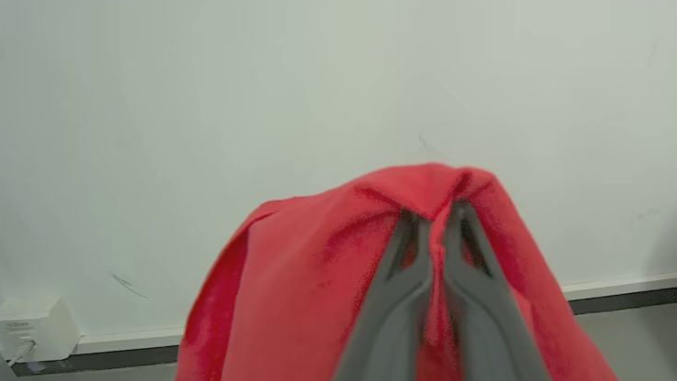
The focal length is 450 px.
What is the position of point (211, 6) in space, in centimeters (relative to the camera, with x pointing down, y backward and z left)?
(-21.9, -56.0, 14.8)

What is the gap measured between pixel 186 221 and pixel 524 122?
51.5 cm

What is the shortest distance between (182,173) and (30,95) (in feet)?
0.66

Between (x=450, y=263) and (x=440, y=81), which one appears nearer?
(x=450, y=263)

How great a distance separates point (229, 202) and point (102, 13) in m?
0.28

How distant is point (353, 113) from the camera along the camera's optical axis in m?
0.61

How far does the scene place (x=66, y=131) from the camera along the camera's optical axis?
0.65 meters

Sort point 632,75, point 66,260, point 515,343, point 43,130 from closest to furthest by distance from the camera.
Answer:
point 515,343
point 632,75
point 43,130
point 66,260

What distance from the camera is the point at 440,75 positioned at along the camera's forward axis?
0.58 metres

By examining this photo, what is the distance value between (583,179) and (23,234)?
0.84 metres

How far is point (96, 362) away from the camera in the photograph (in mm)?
839

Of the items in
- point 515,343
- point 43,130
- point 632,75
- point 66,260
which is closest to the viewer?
point 515,343

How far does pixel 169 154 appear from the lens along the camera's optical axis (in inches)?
25.85

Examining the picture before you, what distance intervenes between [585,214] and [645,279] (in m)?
0.21

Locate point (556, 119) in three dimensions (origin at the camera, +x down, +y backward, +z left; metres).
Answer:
(-0.102, -0.595, -0.312)

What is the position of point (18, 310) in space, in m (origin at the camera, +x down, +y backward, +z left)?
(0.181, -0.762, 0.476)

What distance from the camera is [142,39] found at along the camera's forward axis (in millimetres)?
585

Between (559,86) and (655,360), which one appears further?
(655,360)

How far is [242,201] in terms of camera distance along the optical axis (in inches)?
27.00

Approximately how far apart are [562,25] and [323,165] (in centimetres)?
37.7

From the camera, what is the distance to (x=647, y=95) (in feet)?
1.86

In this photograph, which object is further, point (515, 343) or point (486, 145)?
point (486, 145)

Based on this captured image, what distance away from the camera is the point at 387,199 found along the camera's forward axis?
9.9 cm
